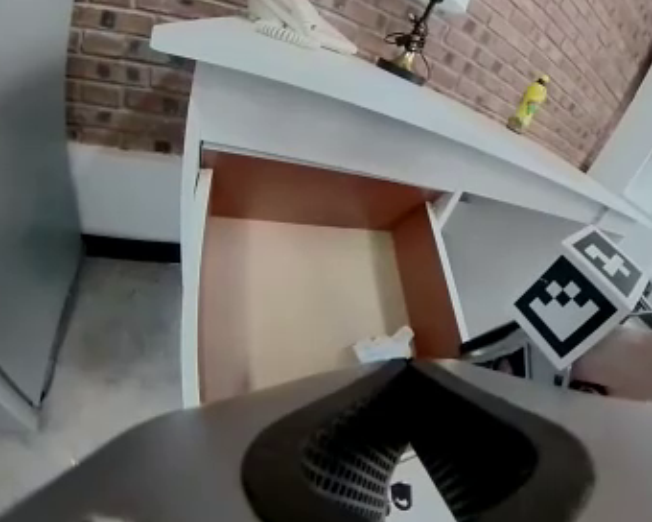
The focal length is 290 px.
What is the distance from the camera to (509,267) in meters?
0.764

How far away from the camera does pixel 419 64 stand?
2.274 feet

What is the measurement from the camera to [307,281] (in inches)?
15.60

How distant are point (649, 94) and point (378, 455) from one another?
6.269ft

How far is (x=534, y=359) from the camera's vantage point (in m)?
0.165

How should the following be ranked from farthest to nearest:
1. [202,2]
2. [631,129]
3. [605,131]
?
[605,131] → [631,129] → [202,2]

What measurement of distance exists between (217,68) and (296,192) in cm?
17.2

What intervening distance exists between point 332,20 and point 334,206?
559 mm

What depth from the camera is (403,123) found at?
251mm

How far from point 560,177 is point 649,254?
1.299 m

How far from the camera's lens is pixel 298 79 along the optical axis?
0.173 m

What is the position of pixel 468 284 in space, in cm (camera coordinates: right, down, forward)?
(49.5, 9.7, 92.9)

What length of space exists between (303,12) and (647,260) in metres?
1.689

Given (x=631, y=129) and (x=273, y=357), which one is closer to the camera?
(x=273, y=357)

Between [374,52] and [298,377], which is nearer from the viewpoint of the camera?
[298,377]

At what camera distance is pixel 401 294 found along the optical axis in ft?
1.424

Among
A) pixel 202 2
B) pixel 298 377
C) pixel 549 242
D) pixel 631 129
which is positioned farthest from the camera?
pixel 631 129

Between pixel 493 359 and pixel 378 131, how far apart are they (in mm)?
233

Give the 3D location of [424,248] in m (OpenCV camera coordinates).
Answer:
(0.137, -0.016, 0.387)

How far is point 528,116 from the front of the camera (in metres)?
0.677

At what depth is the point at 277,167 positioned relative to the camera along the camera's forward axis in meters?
0.297

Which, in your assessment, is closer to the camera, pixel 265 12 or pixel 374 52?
pixel 265 12

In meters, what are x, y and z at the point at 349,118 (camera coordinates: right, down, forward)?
(0.017, -0.130, 0.242)
